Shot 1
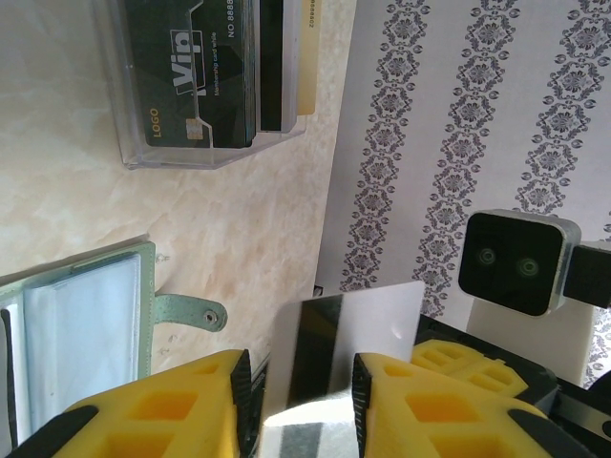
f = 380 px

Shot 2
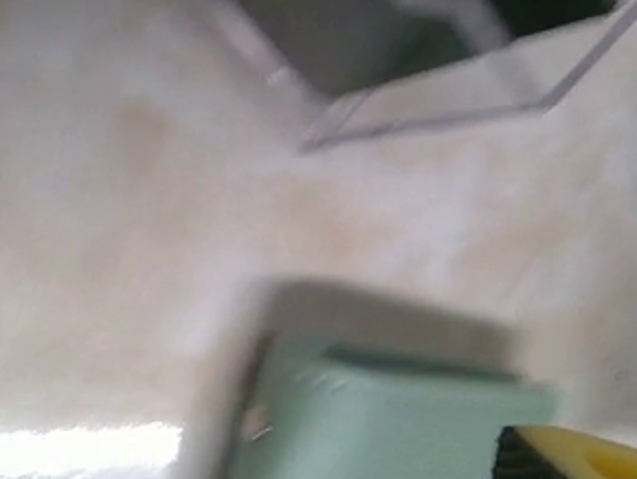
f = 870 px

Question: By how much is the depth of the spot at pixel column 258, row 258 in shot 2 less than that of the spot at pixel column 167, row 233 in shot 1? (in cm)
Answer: 8.7 centimeters

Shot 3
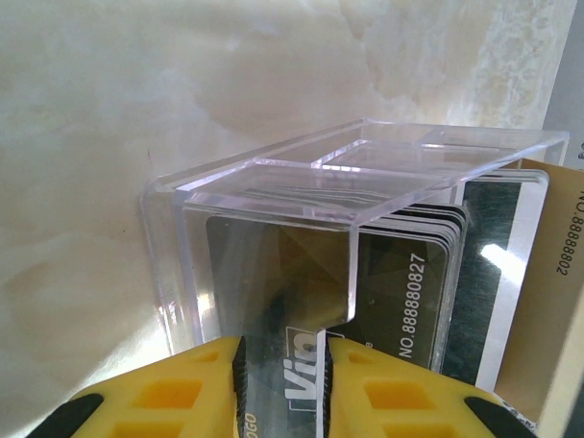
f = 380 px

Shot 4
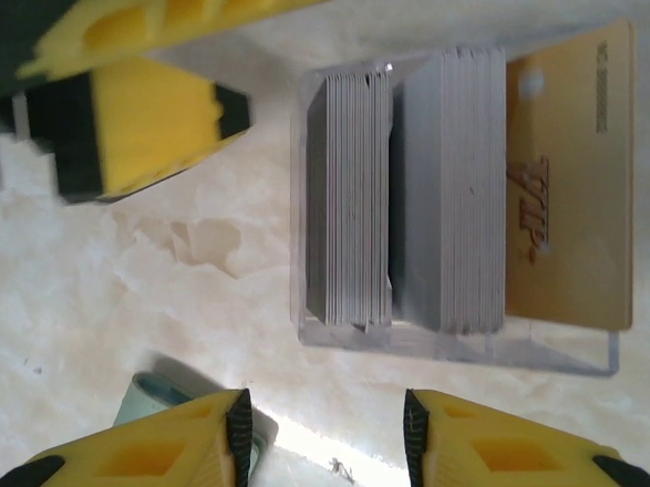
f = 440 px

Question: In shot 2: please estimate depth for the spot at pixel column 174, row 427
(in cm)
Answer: 16.5 centimeters

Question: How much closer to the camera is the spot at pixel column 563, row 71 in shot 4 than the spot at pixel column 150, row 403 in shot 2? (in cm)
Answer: 3.1 centimeters

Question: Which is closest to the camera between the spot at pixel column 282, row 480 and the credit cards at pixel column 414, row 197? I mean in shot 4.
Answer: the credit cards at pixel column 414, row 197

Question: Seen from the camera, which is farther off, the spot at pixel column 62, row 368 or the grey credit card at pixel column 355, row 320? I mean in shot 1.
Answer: the spot at pixel column 62, row 368

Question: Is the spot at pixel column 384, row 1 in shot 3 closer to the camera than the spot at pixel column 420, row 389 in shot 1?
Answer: no

